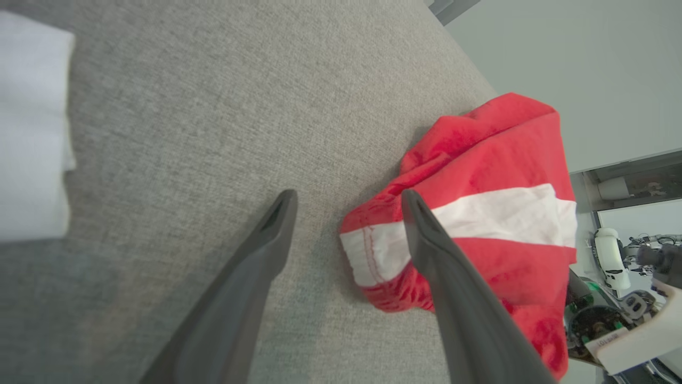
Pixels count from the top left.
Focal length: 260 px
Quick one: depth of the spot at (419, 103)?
7.7 inches

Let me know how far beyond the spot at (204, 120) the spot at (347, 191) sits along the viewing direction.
1.4 inches

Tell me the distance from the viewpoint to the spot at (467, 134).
6.5 inches

